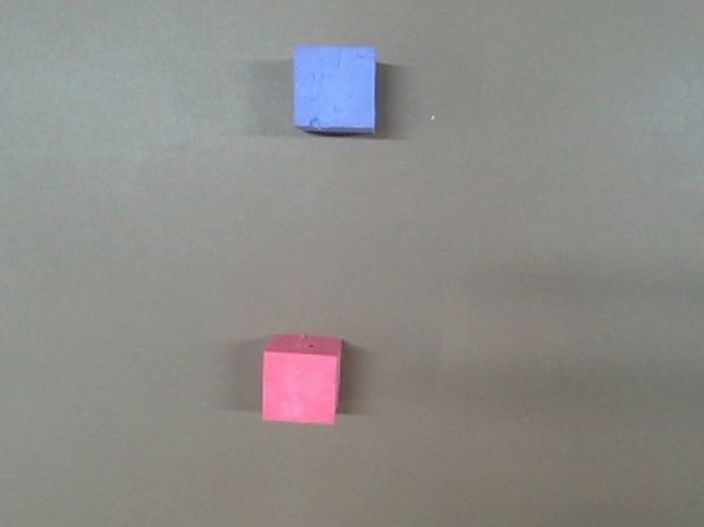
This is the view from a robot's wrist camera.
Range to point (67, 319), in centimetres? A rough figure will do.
That's 63cm.

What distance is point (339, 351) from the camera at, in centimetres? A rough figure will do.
I'd say 58cm.

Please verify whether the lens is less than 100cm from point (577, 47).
Yes

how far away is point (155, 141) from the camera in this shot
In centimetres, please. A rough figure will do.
61cm from the camera.

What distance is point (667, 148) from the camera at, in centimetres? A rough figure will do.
It's 59cm away.

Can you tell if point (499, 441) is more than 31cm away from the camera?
Yes

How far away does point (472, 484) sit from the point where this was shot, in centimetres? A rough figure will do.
Close to 63cm.

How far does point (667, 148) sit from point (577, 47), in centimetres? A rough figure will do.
Looks like 12cm.

